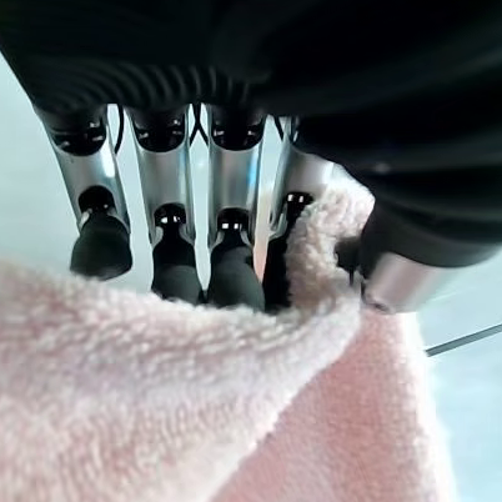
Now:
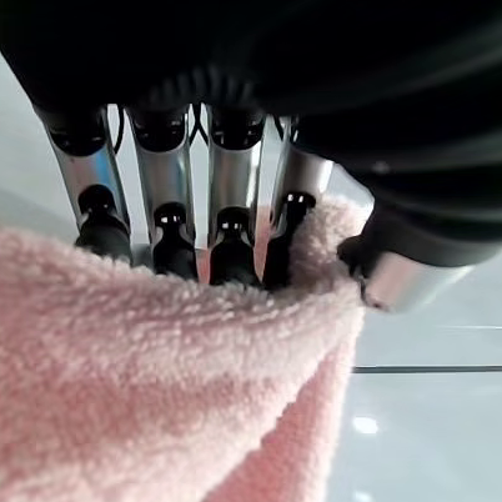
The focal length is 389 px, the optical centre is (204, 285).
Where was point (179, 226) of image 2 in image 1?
on the gripper
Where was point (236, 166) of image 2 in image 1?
on the gripper
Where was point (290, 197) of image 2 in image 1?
on the gripper
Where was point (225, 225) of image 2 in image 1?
on the gripper
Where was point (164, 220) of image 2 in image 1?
on the gripper
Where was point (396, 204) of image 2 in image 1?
on the gripper
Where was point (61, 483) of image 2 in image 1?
out of view
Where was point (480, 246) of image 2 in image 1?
on the gripper
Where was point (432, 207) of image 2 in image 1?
on the gripper
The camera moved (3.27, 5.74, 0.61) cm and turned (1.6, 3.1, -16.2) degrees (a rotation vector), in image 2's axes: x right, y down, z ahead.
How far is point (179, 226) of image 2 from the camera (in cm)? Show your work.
Same point in image 1: it moves with the camera, so can't triangulate
Depth ≈ 16.0 cm
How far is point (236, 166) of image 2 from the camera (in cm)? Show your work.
Same point in image 1: it moves with the camera, so can't triangulate
Depth ≈ 13.9 cm
